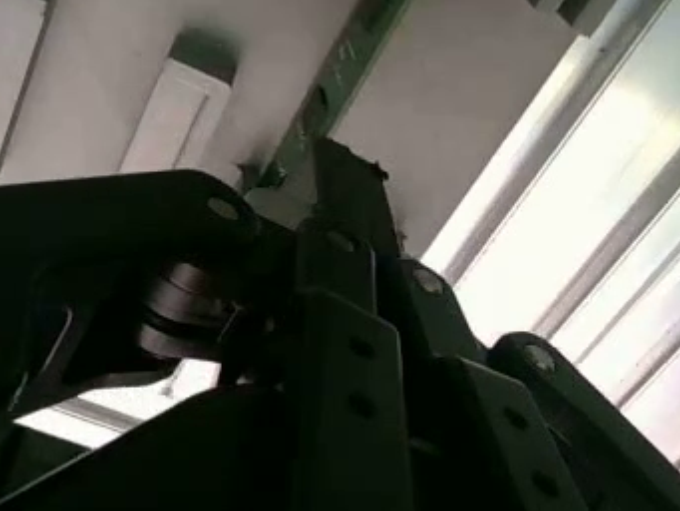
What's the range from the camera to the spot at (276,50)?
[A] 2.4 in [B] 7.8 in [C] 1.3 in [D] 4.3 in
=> [B]
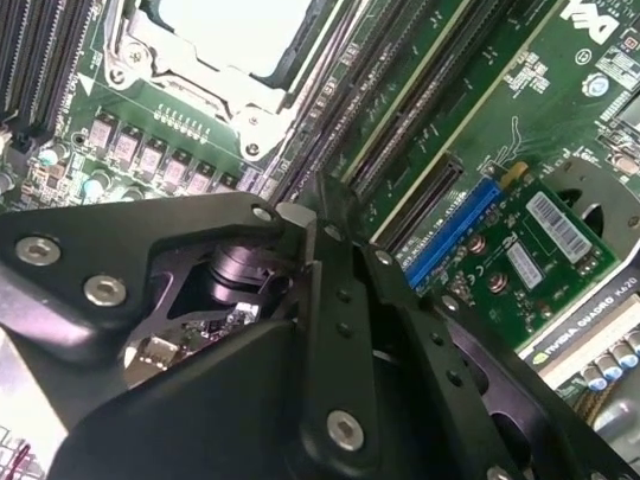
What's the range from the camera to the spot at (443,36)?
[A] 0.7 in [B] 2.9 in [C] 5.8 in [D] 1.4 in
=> [C]
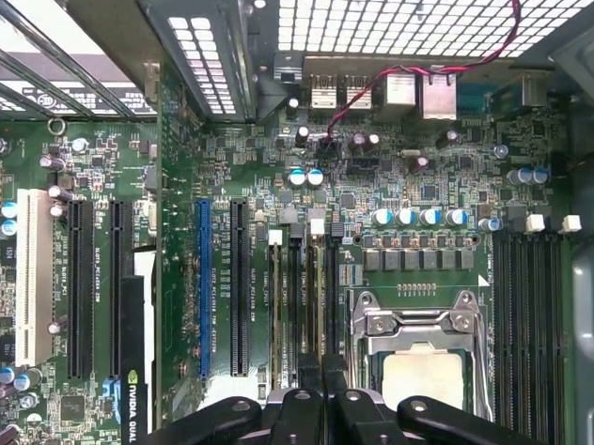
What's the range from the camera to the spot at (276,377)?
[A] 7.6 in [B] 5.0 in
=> [A]
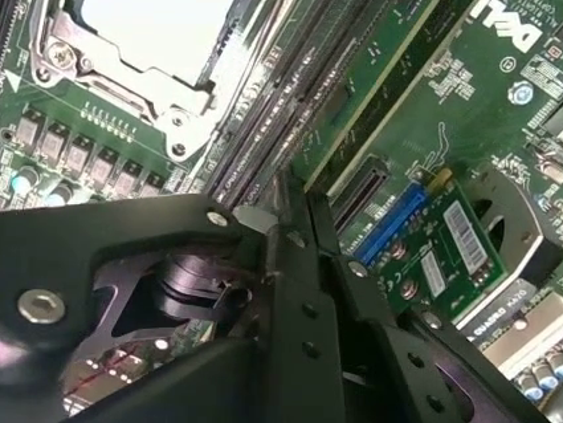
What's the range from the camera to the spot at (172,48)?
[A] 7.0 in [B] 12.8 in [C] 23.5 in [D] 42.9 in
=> [A]
